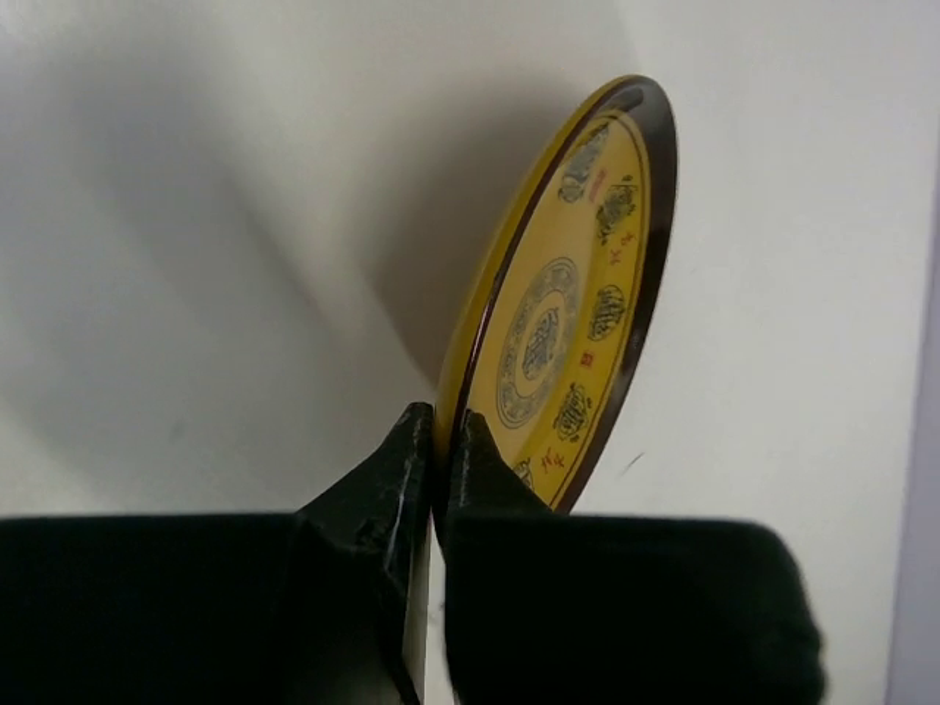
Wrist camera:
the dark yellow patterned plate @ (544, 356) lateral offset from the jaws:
3.1 centimetres right.
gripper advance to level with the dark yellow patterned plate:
4.5 centimetres.
